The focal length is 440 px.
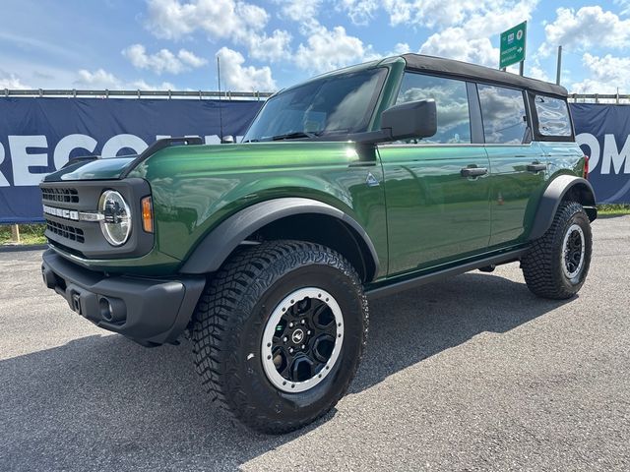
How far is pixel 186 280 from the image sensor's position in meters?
1.95

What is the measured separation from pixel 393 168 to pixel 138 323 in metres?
1.64

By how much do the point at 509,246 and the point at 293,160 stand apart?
230 centimetres

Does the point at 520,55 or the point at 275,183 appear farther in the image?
the point at 520,55

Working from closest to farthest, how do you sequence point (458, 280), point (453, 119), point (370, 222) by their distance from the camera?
point (370, 222), point (453, 119), point (458, 280)

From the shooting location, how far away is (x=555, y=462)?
6.11 feet

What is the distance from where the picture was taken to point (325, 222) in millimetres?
2484

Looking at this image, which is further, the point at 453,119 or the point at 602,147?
the point at 602,147

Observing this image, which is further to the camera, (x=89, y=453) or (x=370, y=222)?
(x=370, y=222)

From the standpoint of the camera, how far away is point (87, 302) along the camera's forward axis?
1.99 metres

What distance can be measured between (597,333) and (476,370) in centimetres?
122

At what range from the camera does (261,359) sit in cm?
203

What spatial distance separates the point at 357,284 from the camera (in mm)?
2355

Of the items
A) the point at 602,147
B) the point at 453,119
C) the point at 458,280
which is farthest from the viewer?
the point at 602,147

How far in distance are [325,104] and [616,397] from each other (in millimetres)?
2421

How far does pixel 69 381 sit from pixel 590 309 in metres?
4.12

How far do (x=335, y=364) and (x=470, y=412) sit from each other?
74 centimetres

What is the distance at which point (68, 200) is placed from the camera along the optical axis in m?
2.30

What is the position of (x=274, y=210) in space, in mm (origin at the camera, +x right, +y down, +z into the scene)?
(-194, -119, 2076)

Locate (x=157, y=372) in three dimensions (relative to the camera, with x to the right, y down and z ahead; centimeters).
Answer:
(-102, 88, 283)

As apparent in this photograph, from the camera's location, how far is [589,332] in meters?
3.29

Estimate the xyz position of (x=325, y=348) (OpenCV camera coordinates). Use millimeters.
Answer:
(54, 590, 2285)

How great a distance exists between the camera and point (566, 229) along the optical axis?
392 centimetres
